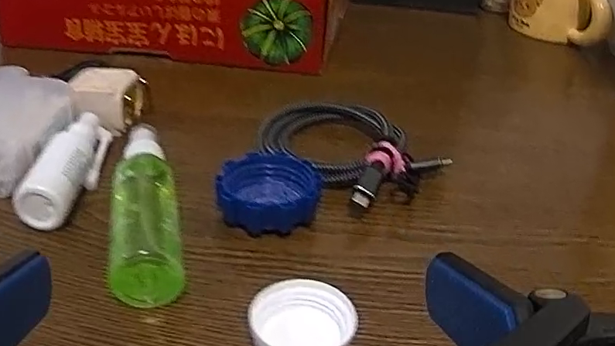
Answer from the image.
### Is the claim 'the yellow mug is not on the right side of the photo' correct?
a: yes
b: no
b: no

### If the yellow mug were nudged slightly to the right from the camera's view, would the yellow mug and the green spray bottle near (146, 227) end up closer together or further apart?
a: further apart
b: closer together
a: further apart

### Is `depth(the yellow mug) - depth(the white spray bottle near (56, 173))` positive or negative?
a: positive
b: negative
a: positive

### Which direction, right or left, would you tug the red cardboard box near (161, 25) to get it nearer the middle of the image?
a: right
b: left
a: right

### Imagine walking toward the camera from a point far beyond both objects along its line of sight. Which would you reach first, the yellow mug or the white spray bottle near (56, 173)?
a: the yellow mug
b: the white spray bottle
a: the yellow mug

